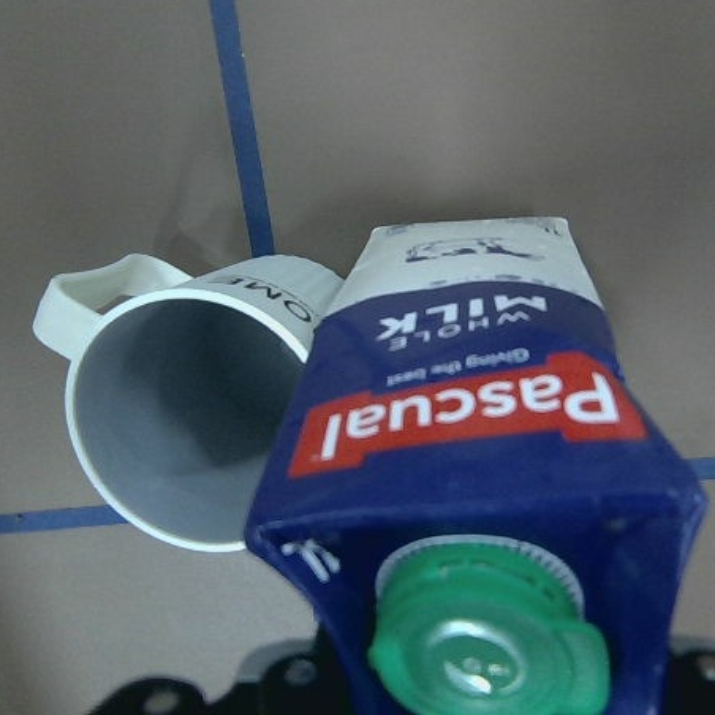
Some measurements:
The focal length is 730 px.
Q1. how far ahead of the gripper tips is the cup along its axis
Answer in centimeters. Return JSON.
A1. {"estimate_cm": 12.7}

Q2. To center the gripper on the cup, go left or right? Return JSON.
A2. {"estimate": "left"}

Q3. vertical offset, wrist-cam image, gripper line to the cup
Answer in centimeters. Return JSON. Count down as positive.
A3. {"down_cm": -3.2}

